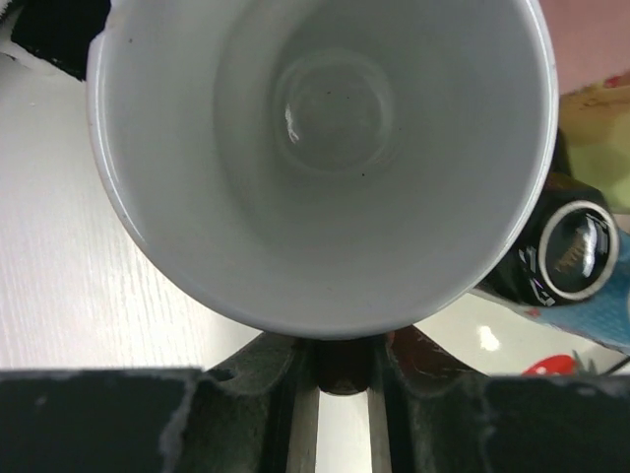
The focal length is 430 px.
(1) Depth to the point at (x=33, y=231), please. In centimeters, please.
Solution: Maybe 24.6 cm.
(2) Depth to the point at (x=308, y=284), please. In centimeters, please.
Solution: Maybe 9.7 cm.
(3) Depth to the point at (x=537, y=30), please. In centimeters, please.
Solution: Maybe 6.9 cm.
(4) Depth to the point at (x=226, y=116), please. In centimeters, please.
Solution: Maybe 11.7 cm.
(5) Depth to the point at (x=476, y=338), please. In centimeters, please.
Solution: Maybe 9.1 cm.
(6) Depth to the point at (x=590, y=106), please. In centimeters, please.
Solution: Maybe 24.3 cm.
